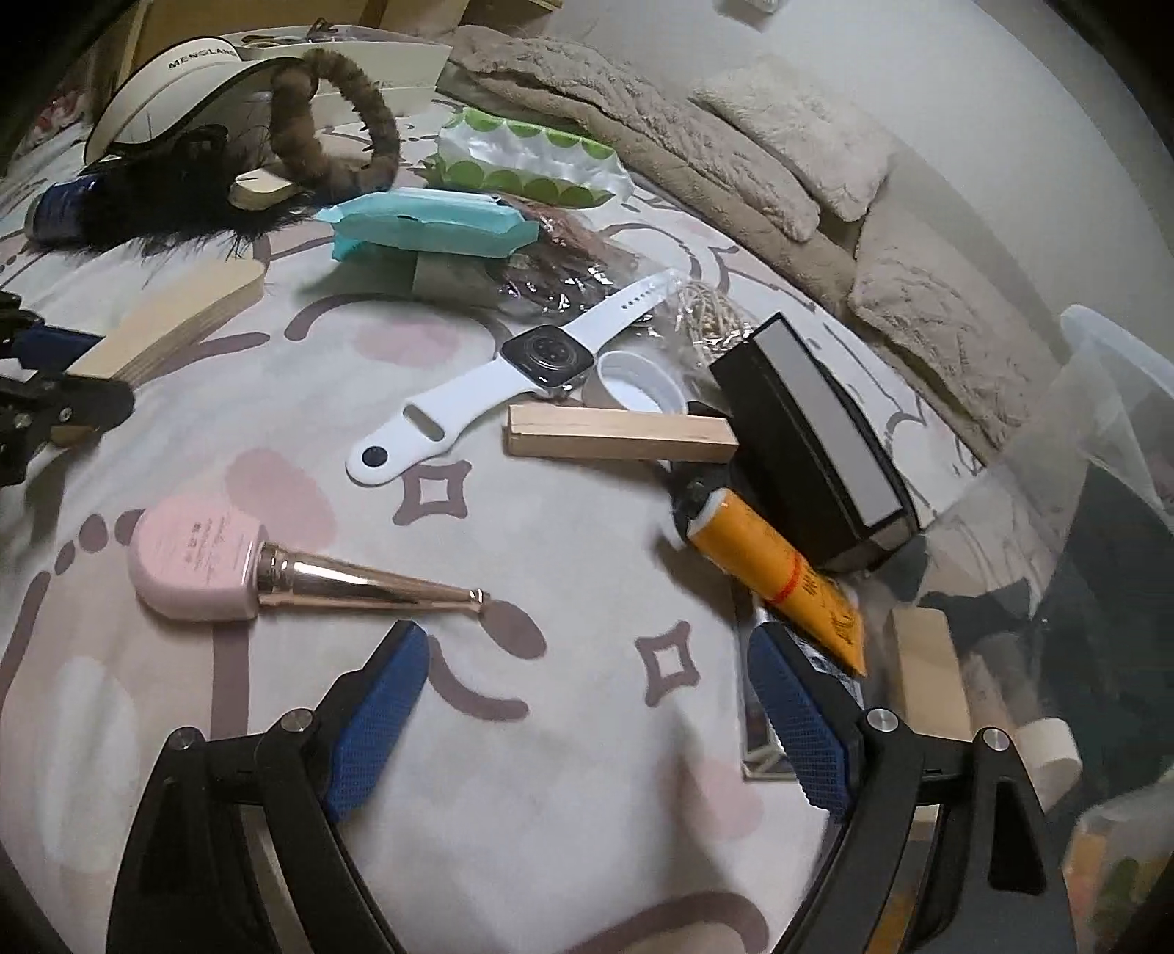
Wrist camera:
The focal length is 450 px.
- In the camera image, the orange tube near (777,565) is absent from which side of the gold cap near (355,583): right or left?
- left
- Suppose we store range-from-camera for the wooden block near (616,434) and the gold cap near (355,583). Which gets the maximum of the two ranges, the wooden block near (616,434) or the gold cap near (355,583)?
- the wooden block
